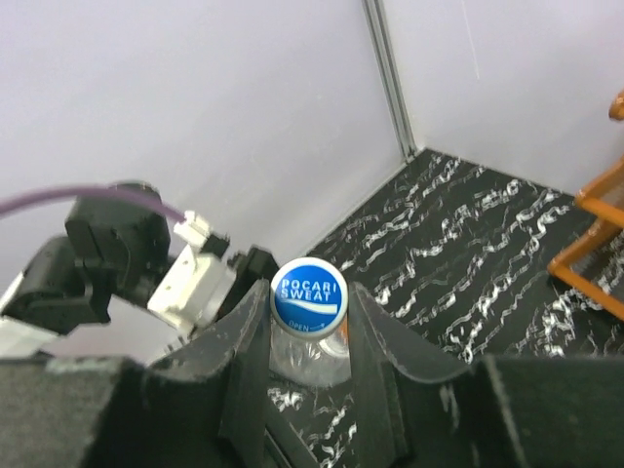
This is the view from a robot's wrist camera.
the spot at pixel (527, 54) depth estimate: 637 mm.
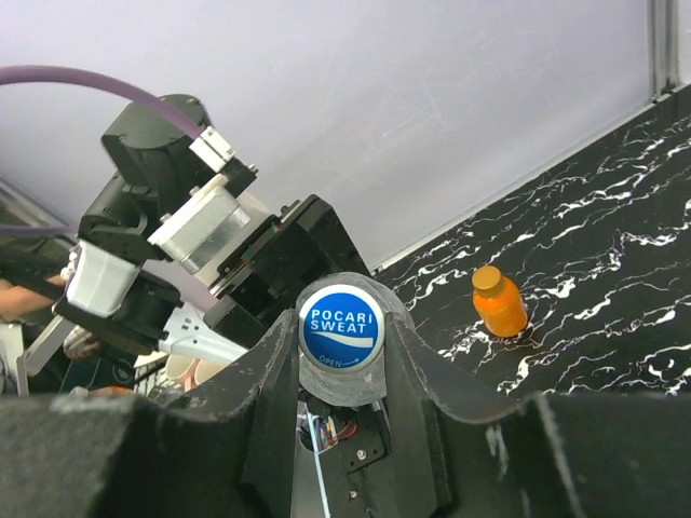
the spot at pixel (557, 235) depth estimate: 691 mm.
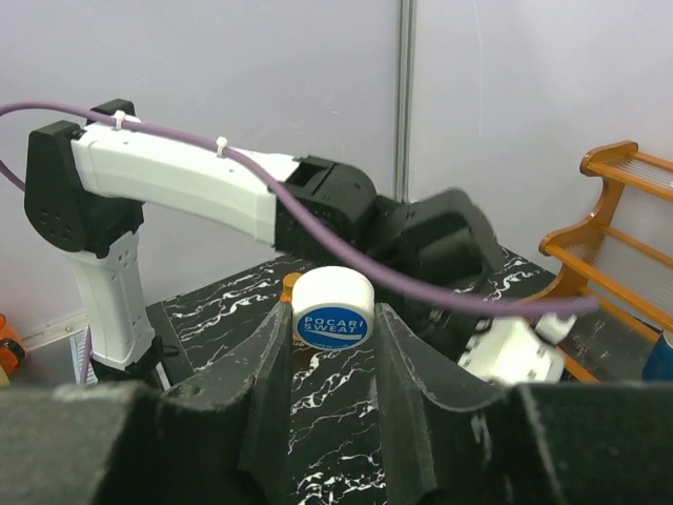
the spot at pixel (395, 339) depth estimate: 106 mm.
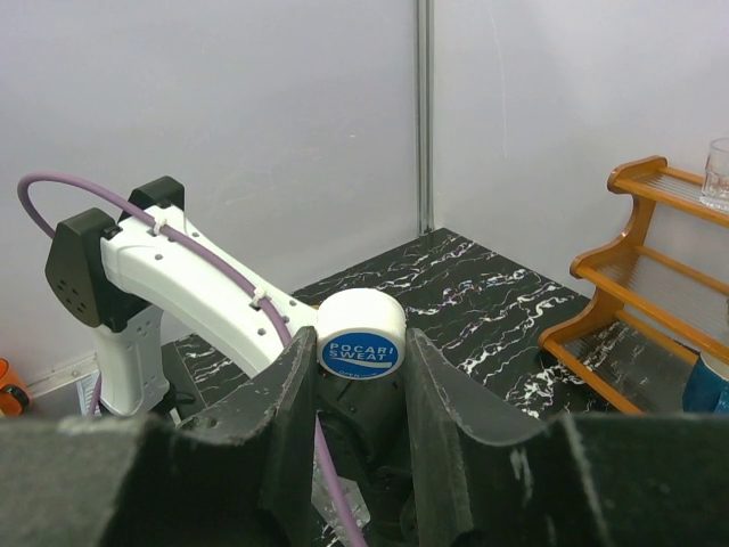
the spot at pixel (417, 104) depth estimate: 1025 mm.
